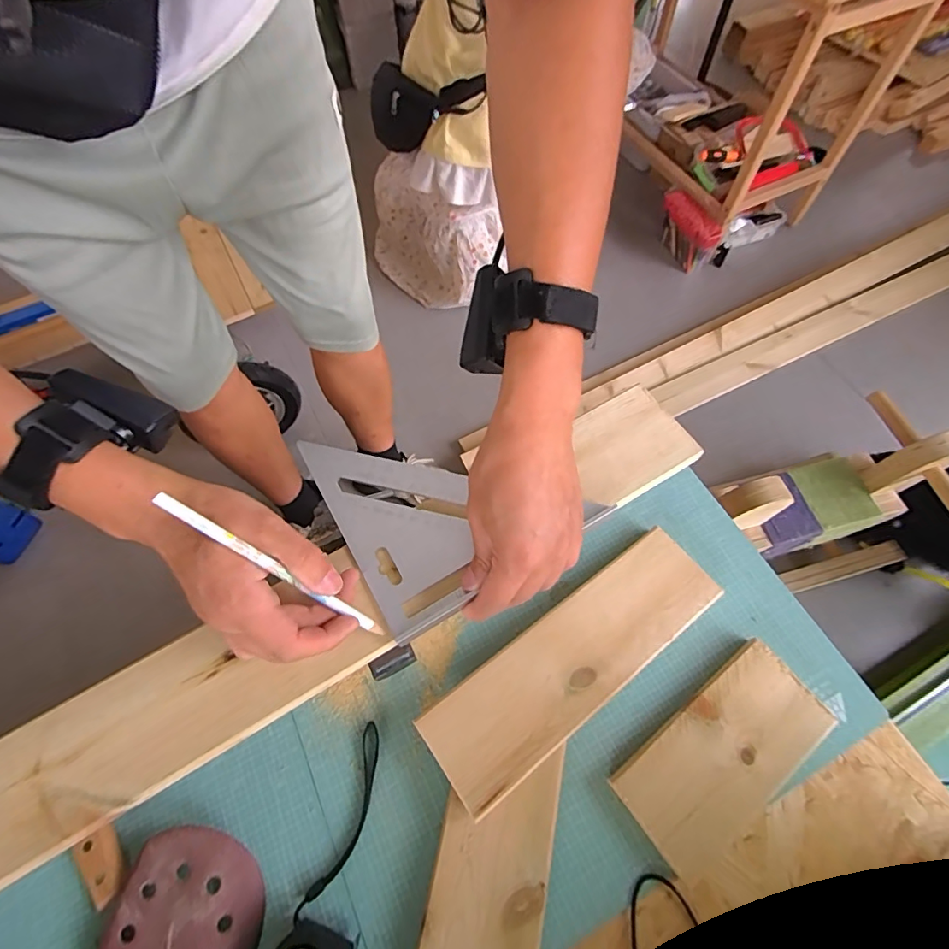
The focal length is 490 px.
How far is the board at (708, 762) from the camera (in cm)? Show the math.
Opposite edges: (646, 835), (801, 681)
True size across the line of sight ≈ 17.6 cm
Size in the image = √((801 − 646)² + (835 − 681)²) = 218 px
Depth = focal length × true size ÷ size in the image = 490 × 17.6 ÷ 218 = 39.6 cm
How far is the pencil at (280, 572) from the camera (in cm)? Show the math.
Opposite edges: (155, 496), (380, 632)
True size across the line of sight ≈ 16.2 cm
Size in the image = √((380 − 155)² + (632 − 496)²) = 263 px
Depth = focal length × true size ÷ size in the image = 490 × 16.2 ÷ 263 = 30.2 cm
